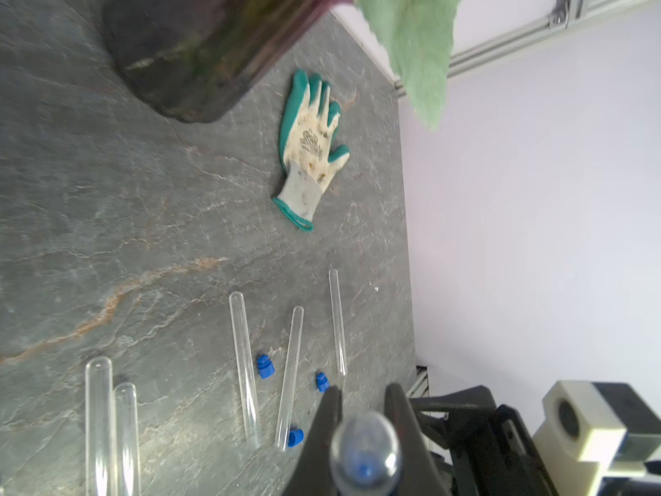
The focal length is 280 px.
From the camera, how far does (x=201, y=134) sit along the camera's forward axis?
0.282m

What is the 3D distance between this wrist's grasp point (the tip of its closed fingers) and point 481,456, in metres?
0.184

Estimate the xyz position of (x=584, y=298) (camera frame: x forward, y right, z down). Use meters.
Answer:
(0.529, 0.527, 0.098)

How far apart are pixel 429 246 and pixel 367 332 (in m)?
0.309

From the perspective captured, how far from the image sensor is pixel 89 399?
204 millimetres

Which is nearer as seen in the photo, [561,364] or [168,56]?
[168,56]

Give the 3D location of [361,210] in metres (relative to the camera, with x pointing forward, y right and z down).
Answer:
(0.519, 0.061, -0.066)

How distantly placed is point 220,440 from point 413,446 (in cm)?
27.4

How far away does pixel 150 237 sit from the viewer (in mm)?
243

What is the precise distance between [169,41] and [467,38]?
653 millimetres

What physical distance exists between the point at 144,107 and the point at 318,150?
20.9 cm

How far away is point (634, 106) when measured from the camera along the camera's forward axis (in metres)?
0.477

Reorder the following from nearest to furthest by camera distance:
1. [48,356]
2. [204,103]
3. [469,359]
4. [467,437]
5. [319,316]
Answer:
1. [48,356]
2. [467,437]
3. [204,103]
4. [319,316]
5. [469,359]

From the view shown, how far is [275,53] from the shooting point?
0.650 feet

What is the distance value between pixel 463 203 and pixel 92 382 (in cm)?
68.9

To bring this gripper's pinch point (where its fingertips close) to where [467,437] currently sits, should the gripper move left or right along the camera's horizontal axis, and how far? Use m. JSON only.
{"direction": "right", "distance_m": 0.101}

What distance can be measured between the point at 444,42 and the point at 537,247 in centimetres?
60.2

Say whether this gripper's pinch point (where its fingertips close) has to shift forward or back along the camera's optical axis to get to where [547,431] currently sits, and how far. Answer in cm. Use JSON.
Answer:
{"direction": "forward", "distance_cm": 7.7}

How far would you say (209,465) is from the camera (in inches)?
10.49

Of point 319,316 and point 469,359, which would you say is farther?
point 469,359

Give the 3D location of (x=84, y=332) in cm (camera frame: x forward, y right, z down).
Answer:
(20.7, -16.7, 5.4)

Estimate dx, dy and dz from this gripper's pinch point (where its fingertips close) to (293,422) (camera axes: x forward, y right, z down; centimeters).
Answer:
(25.4, -5.3, 15.1)

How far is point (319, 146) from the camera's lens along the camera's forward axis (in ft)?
1.320

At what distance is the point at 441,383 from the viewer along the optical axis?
2.293 feet

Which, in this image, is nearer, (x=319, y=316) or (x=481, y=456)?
(x=481, y=456)

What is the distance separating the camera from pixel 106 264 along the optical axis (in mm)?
219

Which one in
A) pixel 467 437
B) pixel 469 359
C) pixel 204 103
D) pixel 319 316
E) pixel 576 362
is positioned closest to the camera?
pixel 467 437
